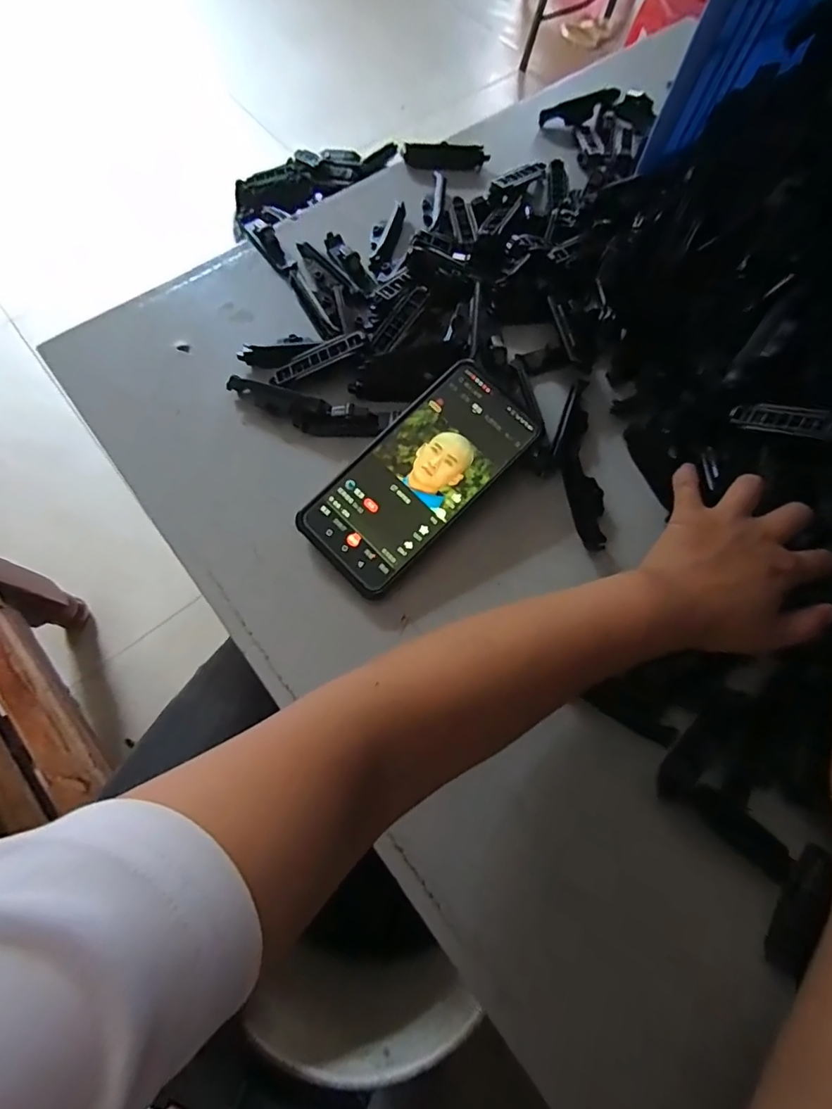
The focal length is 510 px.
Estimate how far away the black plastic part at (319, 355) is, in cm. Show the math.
Edge pixels: (270, 380), (367, 336)
Real size ~ 8.0 cm
Size in pixels = sqrt((367 - 270)**2 + (380 - 336)**2) = 107 px
Distance from the camera = focal length * real size / size in pixels = 510 * 8.0 / 107 = 38.1 cm
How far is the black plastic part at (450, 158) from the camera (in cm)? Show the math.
Edge pixels: (401, 156), (489, 156)
Real size ~ 8.3 cm
Size in pixels = 489 - 401 = 88 px
Distance from the camera = focal length * real size / size in pixels = 510 * 8.3 / 88 = 48.1 cm
